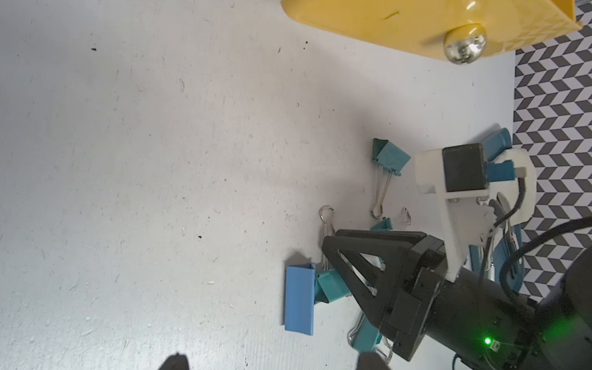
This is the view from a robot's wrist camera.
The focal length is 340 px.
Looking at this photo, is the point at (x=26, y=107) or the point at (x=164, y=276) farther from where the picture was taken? Comparing how far the point at (x=26, y=107) and the point at (x=164, y=276) are from the camera, the farther is the point at (x=164, y=276).
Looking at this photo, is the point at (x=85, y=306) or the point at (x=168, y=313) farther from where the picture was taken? Comparing how far the point at (x=85, y=306) and the point at (x=168, y=313) are from the camera, the farther is the point at (x=168, y=313).
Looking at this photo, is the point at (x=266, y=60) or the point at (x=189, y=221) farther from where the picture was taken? Comparing how far the point at (x=266, y=60) and the point at (x=189, y=221) are from the camera, the farther is the point at (x=266, y=60).
